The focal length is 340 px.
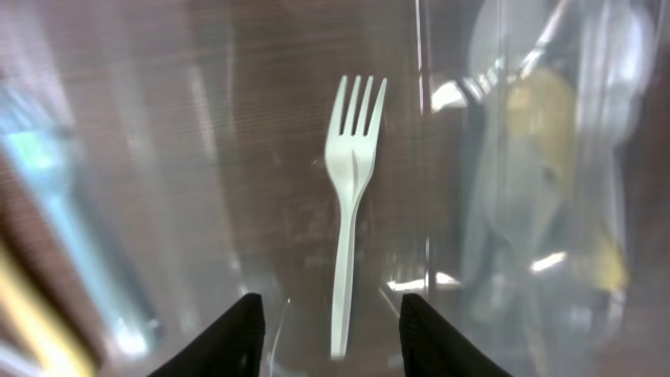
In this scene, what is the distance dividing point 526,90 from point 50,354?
0.30 m

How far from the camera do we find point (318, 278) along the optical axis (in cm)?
19.7

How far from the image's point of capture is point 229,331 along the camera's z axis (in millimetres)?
69

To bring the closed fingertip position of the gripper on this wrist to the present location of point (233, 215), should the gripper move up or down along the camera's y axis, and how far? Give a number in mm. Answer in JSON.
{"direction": "up", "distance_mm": 20}

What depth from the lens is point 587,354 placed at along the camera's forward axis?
238 mm

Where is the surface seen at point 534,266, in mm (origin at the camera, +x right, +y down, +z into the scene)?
(125, 49, 212)

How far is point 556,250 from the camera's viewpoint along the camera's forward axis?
0.21 meters

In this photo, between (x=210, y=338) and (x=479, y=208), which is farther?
(x=479, y=208)

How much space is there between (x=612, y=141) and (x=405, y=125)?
0.412ft

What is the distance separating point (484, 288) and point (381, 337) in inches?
2.82

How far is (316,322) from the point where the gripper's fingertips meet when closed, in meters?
0.12

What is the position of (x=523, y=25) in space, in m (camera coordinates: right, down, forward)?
(0.096, -0.083, 0.171)

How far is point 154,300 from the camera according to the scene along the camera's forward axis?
0.19 meters

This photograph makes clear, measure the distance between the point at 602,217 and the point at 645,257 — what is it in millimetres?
48

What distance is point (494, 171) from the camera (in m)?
0.19

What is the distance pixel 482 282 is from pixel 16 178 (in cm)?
25.9

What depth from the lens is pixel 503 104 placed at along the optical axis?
0.592ft

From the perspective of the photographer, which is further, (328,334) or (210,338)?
(328,334)

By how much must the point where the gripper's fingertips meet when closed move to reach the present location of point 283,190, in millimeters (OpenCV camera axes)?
(-27, -33, 86)

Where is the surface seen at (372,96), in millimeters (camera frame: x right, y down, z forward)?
(19, -47, 173)

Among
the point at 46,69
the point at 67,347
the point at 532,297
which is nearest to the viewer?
the point at 46,69

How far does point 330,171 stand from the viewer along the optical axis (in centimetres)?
18.1

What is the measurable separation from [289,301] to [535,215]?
0.15 metres

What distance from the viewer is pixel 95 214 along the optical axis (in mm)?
173

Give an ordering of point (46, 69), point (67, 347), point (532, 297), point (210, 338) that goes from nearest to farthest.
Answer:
point (210, 338) → point (46, 69) → point (67, 347) → point (532, 297)

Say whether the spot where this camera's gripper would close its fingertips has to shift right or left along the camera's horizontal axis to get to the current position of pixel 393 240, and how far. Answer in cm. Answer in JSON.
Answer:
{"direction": "right", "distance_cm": 3.4}

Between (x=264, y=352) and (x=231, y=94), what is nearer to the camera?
(x=231, y=94)
